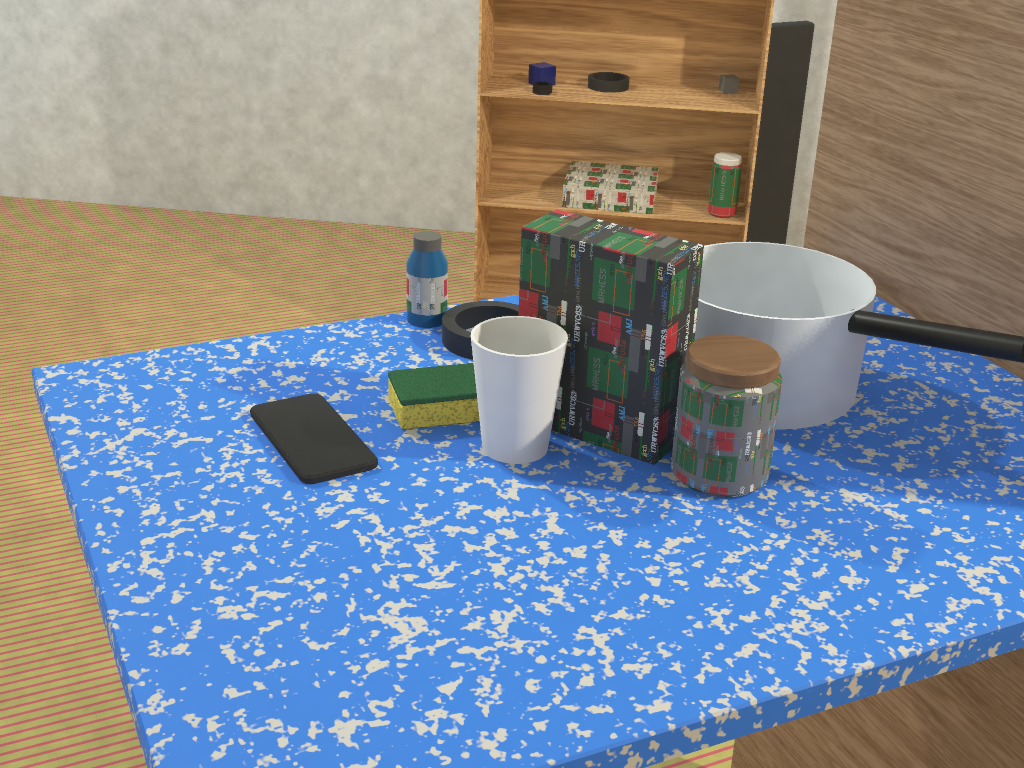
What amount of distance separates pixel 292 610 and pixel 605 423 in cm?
35.6

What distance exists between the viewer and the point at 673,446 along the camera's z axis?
1.157m

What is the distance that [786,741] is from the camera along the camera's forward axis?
1922mm

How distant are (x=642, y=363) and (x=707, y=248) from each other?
0.848 ft

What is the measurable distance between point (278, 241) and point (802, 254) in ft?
9.928

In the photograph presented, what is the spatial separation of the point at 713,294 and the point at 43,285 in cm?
289.2

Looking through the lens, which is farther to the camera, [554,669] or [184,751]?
[554,669]

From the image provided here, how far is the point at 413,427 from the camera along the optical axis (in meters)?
1.226

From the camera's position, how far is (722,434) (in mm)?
1104

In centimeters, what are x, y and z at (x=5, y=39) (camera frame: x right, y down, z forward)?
(-162.9, -110.8, 424.2)

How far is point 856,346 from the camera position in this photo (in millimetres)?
1247

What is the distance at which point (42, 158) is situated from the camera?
4.409 m

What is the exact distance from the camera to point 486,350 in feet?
3.690

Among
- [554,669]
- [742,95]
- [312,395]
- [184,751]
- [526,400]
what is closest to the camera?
[184,751]

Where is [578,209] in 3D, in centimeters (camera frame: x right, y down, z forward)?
(15.1, -39.7, 299.9)

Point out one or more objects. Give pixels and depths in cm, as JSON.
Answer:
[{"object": "bottle", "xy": [427, 281], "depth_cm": 140.9}, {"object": "box", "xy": [613, 325], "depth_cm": 115.1}]

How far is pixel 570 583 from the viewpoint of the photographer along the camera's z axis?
101.7 cm

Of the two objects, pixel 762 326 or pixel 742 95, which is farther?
pixel 742 95
